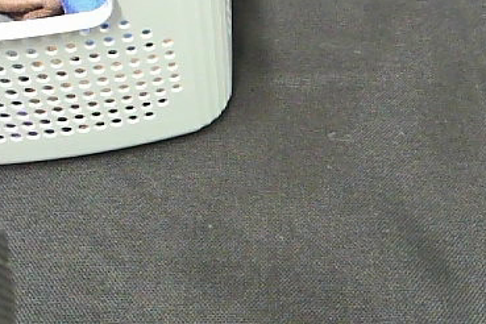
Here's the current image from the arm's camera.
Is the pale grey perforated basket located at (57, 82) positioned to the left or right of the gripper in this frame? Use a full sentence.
In this image, the pale grey perforated basket located at (57, 82) sits on the gripper's left.
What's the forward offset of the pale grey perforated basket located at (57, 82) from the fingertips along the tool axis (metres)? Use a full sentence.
Along the gripper's pointing direction, the pale grey perforated basket located at (57, 82) lies ahead of the fingertips by 0.255 m.
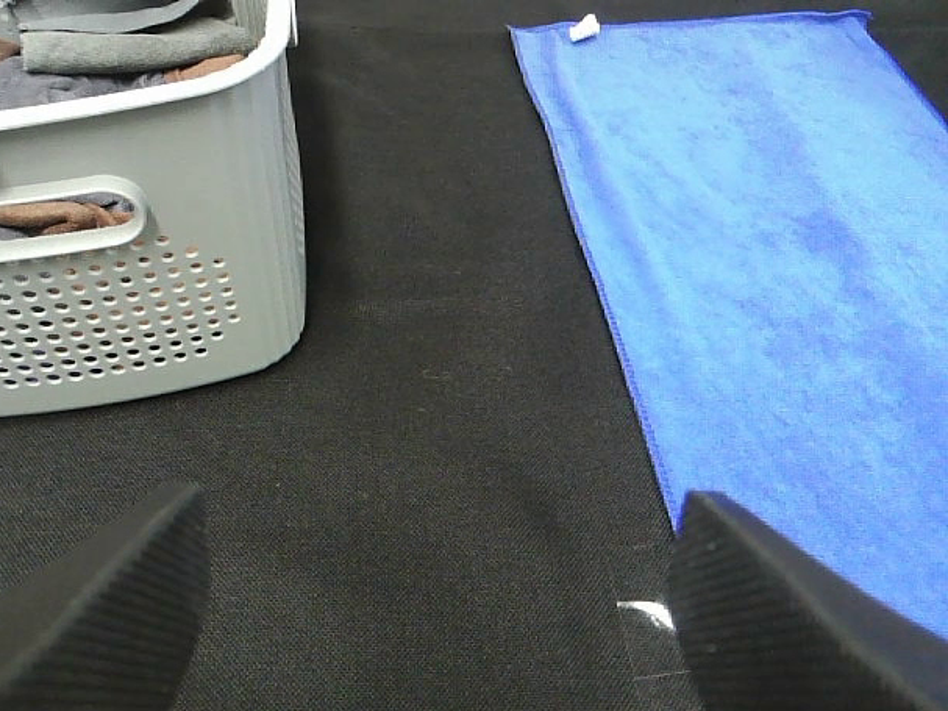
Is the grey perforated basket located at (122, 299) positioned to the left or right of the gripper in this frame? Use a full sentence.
In this image, the grey perforated basket located at (122, 299) sits on the gripper's left.
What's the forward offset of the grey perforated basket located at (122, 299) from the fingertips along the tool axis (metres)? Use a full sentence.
Along the gripper's pointing direction, the grey perforated basket located at (122, 299) lies ahead of the fingertips by 0.245 m.
